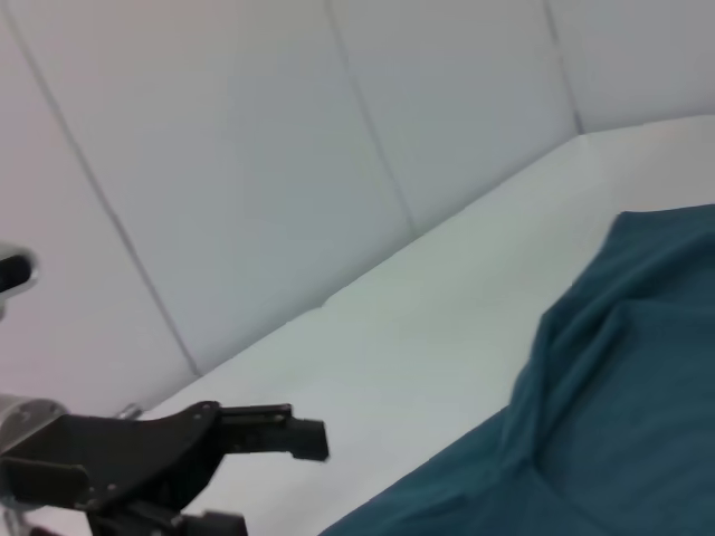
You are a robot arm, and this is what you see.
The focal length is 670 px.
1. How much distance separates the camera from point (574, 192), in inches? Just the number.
36.2
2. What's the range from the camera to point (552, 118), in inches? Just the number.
46.6
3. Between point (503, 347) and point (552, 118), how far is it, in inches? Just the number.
27.5
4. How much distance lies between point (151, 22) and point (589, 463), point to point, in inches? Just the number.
27.0
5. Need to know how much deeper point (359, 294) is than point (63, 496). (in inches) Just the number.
21.9
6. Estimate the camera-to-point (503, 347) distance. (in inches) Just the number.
23.8
